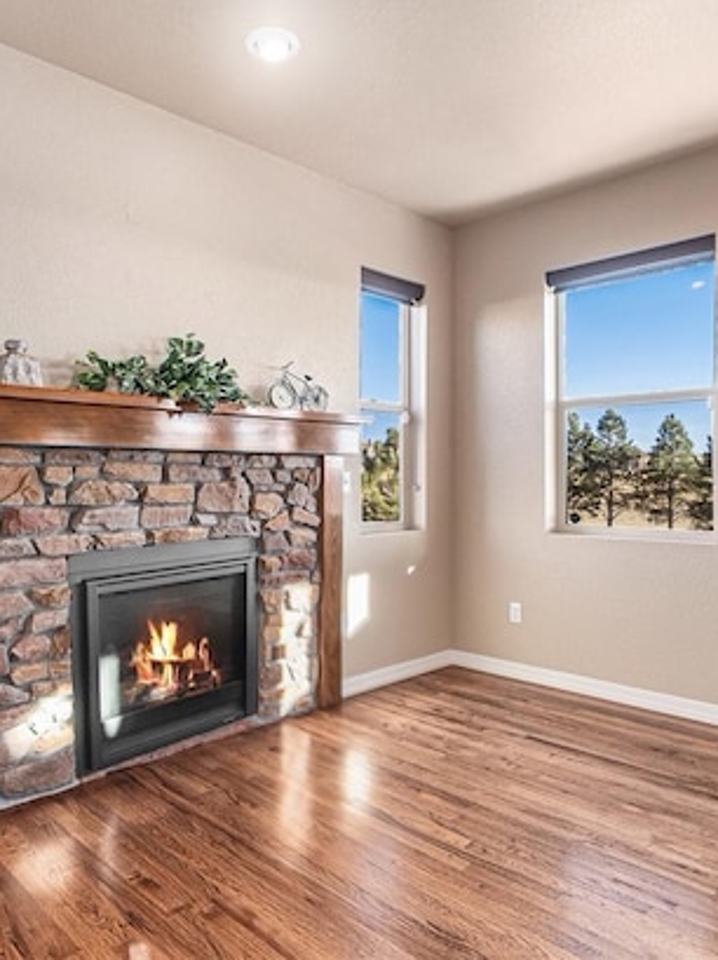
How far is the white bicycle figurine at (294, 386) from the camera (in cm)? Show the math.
Opposite edges: (266, 395), (329, 395)
Actual span ≈ 33.2 cm
Span in the image = 329 - 266 = 63 px
Focal length ≈ 710 px
Distance = focal length × actual span / span in the image = 710 × 33.2 / 63 = 374.2 cm
